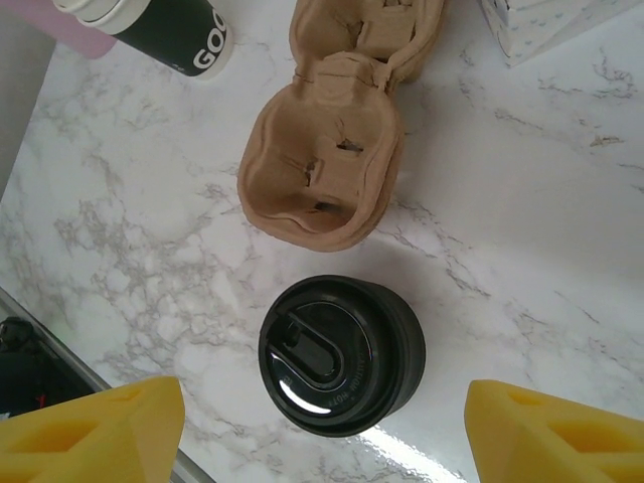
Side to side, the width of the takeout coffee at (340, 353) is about 10 cm.
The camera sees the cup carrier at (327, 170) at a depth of 29 cm.
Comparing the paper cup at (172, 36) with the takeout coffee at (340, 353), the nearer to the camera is the takeout coffee.
